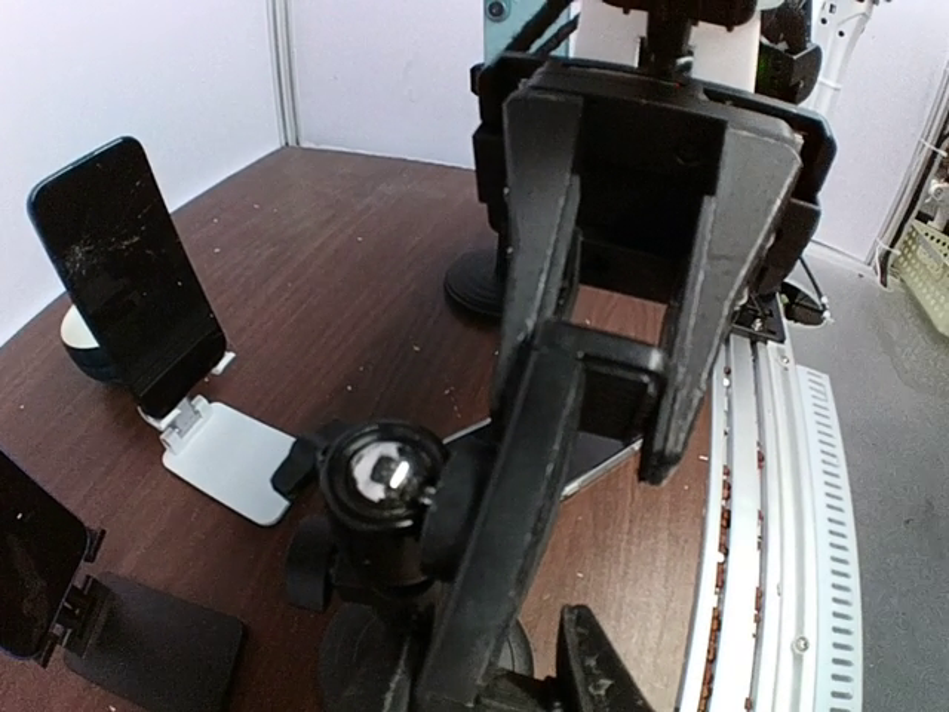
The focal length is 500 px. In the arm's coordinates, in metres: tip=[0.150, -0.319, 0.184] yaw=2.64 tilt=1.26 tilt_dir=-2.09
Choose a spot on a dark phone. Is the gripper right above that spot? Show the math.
Dark phone: pixel (100, 215)
Going straight down, the gripper lands at: (492, 629)
Error right in the picture ≈ -0.192 m
Error up in the picture ≈ 0.152 m
Picture right, in the arm's axes = (cos(yaw), sin(yaw)) = (cos(2.64), sin(2.64)) = (-0.877, 0.481)
Picture up, in the arm's axes = (-sin(yaw), cos(yaw)) = (-0.481, -0.877)
Move = error right × picture right + error up × picture up = -0.192 × (-0.877, 0.481) + 0.152 × (-0.481, -0.877) = (0.095, -0.226) m
Target = tip + move = (0.150, -0.319) + (0.095, -0.226) = (0.245, -0.545) m
Distance to move = √(0.095² + (-0.226)²) = 0.245 m
Lined up (within 0.02 m)? 0.245 ≥ 0.02, so no
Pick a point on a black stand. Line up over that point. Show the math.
Black stand: pixel (163, 651)
Going straight down, the gripper lands at: (492, 629)
Error right in the picture ≈ -0.176 m
Error up in the picture ≈ 0.014 m (as if seen from straight overhead; perspective puts the point's pixel below the landing spot)
Picture right, in the arm's axes = (cos(yaw), sin(yaw)) = (cos(2.64), sin(2.64)) = (-0.877, 0.481)
Picture up, in the arm's axes = (-sin(yaw), cos(yaw)) = (-0.481, -0.877)
Move = error right × picture right + error up × picture up = -0.176 × (-0.877, 0.481) + 0.014 × (-0.481, -0.877) = (0.148, -0.097) m
Target = tip + move = (0.150, -0.319) + (0.148, -0.097) = (0.298, -0.416) m
Distance to move = √(0.148² + (-0.097)²) = 0.177 m
Lined up already (within 0.02 m)? 0.177 ≥ 0.02, so no
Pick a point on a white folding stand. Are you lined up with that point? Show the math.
White folding stand: pixel (223, 451)
Going straight down, the gripper lands at: (492, 629)
Error right in the picture ≈ -0.180 m
Error up in the picture ≈ 0.158 m
Picture right, in the arm's axes = (cos(yaw), sin(yaw)) = (cos(2.64), sin(2.64)) = (-0.877, 0.481)
Picture up, in the arm's axes = (-sin(yaw), cos(yaw)) = (-0.481, -0.877)
Move = error right × picture right + error up × picture up = -0.180 × (-0.877, 0.481) + 0.158 × (-0.481, -0.877) = (0.082, -0.225) m
Target = tip + move = (0.150, -0.319) + (0.082, -0.225) = (0.232, -0.544) m
Distance to move = √(0.082² + (-0.225)²) = 0.239 m
Lined up (within 0.02 m)? 0.239 ≥ 0.02, so no
